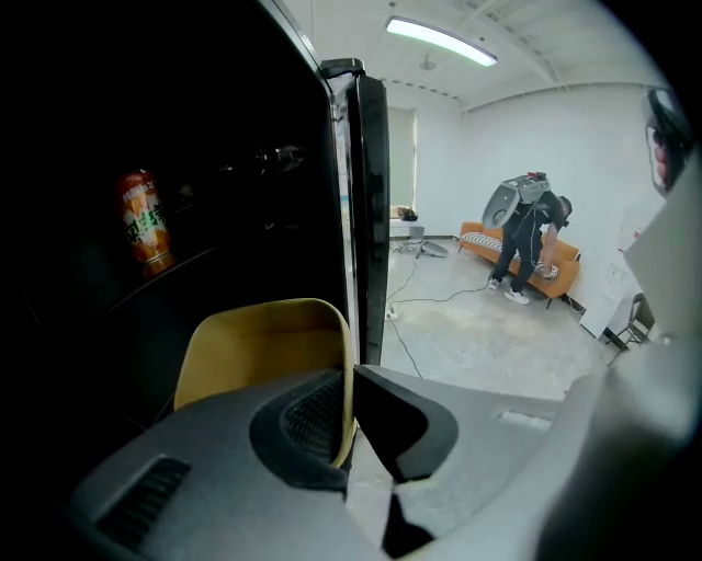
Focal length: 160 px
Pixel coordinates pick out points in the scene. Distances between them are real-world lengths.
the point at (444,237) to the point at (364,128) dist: 398 cm
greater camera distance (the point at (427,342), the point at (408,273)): The point at (408,273)
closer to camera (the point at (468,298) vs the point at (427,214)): The point at (468,298)
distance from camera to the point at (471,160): 256 cm
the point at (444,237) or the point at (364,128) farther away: The point at (444,237)
